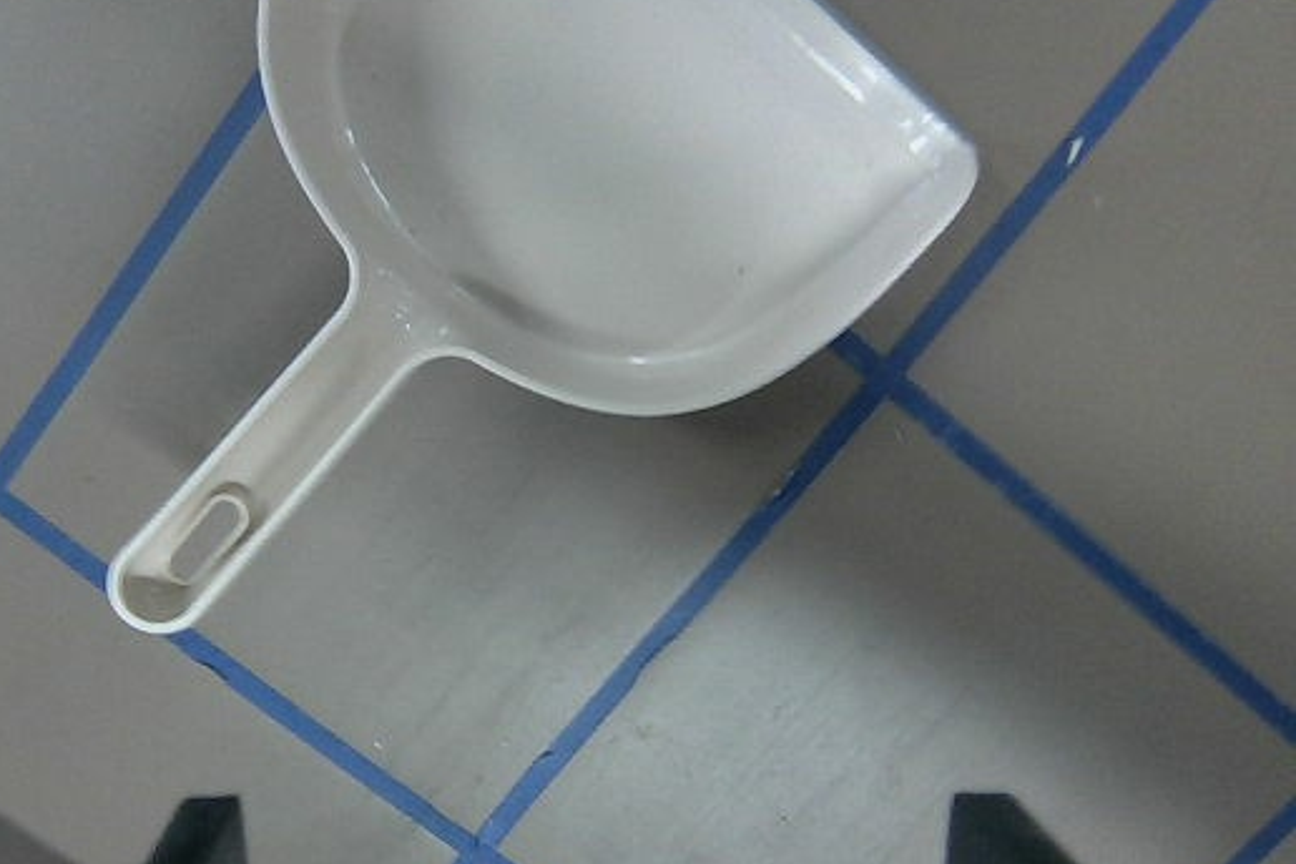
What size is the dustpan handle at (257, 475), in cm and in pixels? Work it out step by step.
Actual size ≈ 13.5 cm
Edge pixels: (126, 621), (406, 312)
Apparent size = √((406 − 126)² + (621 − 312)²) = 417 px
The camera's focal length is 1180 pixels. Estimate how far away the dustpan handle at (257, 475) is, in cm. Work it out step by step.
Depth = focal length × actual size / apparent size = 1180 × 13.5 / 417 = 38.2 cm
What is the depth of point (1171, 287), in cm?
41.3
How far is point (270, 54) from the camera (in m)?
0.406
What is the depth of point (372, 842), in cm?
46.8
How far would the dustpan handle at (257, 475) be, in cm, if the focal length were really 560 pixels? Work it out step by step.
Depth = focal length × actual size / apparent size = 560 × 13.5 / 417 = 18.1 cm
